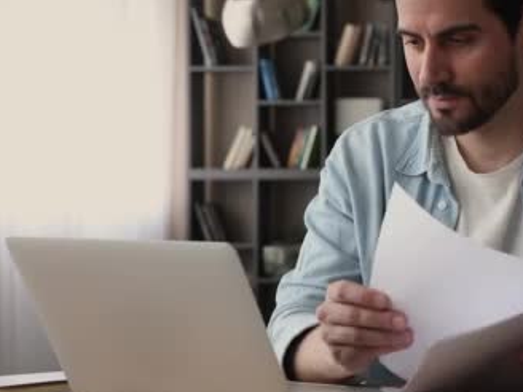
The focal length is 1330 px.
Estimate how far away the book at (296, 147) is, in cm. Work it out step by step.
Endpoints: (301, 127), (291, 167)
Real size ≈ 20.3 cm
Size in the image = √((301 - 291)² + (167 - 127)²) = 41 px
Distance from the camera = focal length · real size / size in the image = 1330 · 20.3 / 41 = 658.5 cm
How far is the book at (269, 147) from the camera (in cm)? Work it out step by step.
Endpoints: (261, 132), (278, 167)
Real size ≈ 19.3 cm
Size in the image = √((278 - 261)² + (167 - 132)²) = 39 px
Distance from the camera = focal length · real size / size in the image = 1330 · 19.3 / 39 = 658.2 cm
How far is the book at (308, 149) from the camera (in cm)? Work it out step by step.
Endpoints: (314, 125), (303, 169)
Real size ≈ 22.2 cm
Size in the image = √((314 - 303)² + (169 - 125)²) = 45 px
Distance from the camera = focal length · real size / size in the image = 1330 · 22.2 / 45 = 656.1 cm
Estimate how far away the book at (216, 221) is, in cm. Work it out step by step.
Endpoints: (209, 202), (220, 241)
Real size ≈ 19.9 cm
Size in the image = √((220 - 209)² + (241 - 202)²) = 41 px
Distance from the camera = focal length · real size / size in the image = 1330 · 19.9 / 41 = 645.5 cm
